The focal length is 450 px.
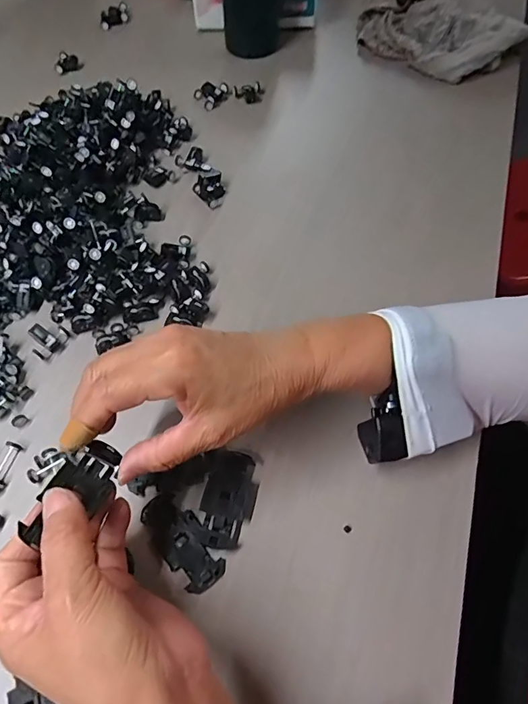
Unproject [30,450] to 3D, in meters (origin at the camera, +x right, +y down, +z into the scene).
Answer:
(-0.173, 0.074, 0.320)

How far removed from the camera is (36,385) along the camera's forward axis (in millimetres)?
348

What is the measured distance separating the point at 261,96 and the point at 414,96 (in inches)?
7.41

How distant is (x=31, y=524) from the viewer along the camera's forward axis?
221mm

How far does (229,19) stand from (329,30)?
13.3 cm

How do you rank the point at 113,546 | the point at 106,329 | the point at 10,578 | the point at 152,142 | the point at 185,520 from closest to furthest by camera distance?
the point at 10,578, the point at 113,546, the point at 185,520, the point at 106,329, the point at 152,142

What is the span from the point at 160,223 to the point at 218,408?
10.34 inches

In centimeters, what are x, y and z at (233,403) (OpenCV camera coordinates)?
(-1.7, 2.9, 24.5)

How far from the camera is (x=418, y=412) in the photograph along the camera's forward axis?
0.284m

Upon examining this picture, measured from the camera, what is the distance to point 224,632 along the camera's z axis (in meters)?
0.261

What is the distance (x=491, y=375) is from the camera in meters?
0.294

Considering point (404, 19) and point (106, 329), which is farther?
point (404, 19)

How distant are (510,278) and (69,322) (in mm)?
682

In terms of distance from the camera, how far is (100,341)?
0.354m

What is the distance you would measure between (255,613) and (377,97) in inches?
23.22

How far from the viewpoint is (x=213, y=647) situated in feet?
0.839

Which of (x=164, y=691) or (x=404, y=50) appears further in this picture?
(x=404, y=50)

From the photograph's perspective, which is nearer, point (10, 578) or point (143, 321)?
point (10, 578)

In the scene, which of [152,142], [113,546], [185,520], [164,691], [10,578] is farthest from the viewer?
[152,142]

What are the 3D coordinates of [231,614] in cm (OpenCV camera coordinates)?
(-2.0, 16.4, 26.8)

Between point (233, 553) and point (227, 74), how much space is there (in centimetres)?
55.7

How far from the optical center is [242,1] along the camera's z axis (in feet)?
1.808

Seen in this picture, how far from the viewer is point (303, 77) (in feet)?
1.900
